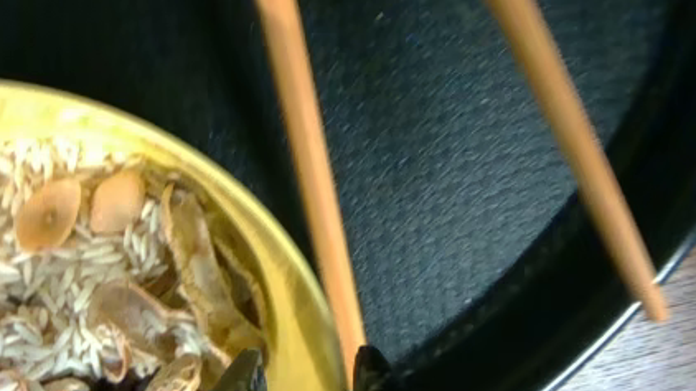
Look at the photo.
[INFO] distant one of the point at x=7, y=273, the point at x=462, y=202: the point at x=462, y=202
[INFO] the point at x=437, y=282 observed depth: 15.1 cm
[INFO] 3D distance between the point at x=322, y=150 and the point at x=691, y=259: 12.0 cm
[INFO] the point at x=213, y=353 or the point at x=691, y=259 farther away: the point at x=691, y=259
